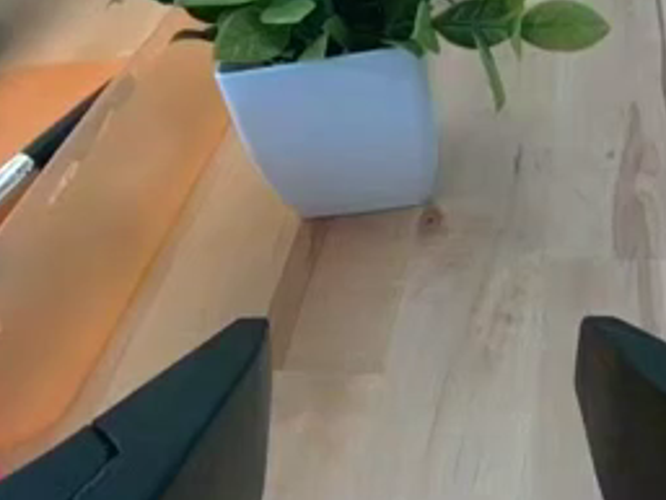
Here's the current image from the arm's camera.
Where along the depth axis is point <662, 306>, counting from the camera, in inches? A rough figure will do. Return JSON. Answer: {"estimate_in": 9}
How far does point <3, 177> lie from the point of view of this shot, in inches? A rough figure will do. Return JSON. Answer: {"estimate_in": 14}
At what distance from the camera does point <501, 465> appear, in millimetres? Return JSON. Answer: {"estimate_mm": 215}
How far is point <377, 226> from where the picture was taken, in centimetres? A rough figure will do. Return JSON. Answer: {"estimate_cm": 29}
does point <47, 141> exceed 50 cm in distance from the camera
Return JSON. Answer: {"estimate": false}
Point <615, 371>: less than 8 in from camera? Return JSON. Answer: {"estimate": true}
